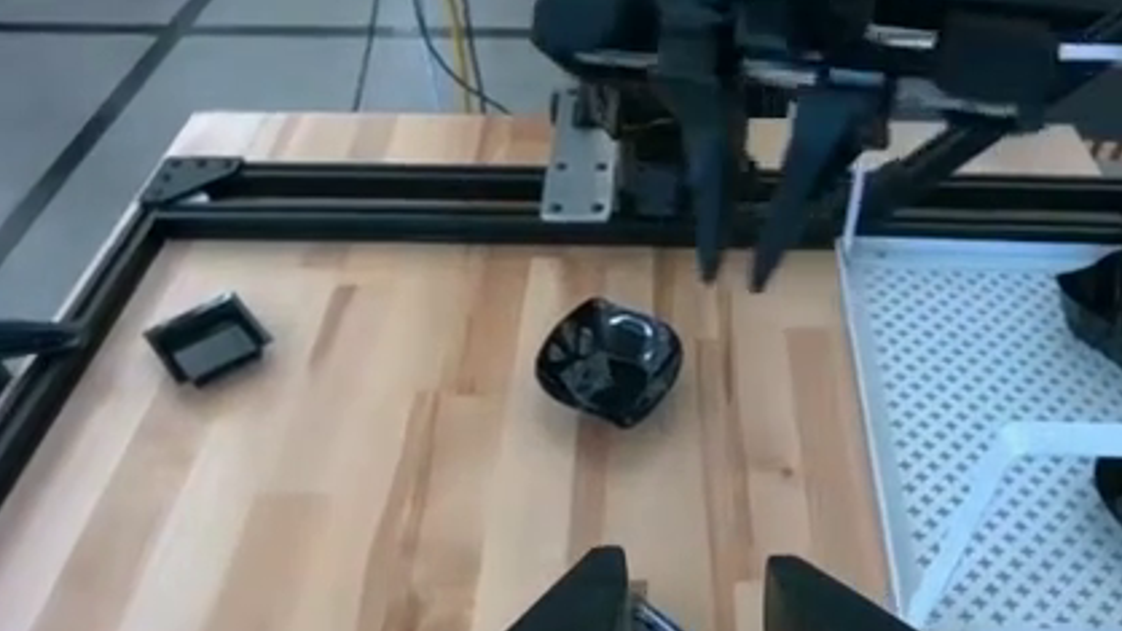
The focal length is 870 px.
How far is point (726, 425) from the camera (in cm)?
51.8
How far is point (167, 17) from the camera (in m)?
2.822
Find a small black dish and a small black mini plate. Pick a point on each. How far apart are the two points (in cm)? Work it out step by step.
Small black dish: pixel (610, 353), depth ~ 52.2 cm
Small black mini plate: pixel (210, 339), depth ~ 55.1 cm
Offset across the image ~ 25.5 cm
Depth offset = 55.1 - 52.2 = 2.9 cm
Straight-line distance = sqrt(offset across the image**2 + depth offset**2) = sqrt(25.5**2 + 2.9**2) = 25.7 cm
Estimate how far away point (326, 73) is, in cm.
258.8
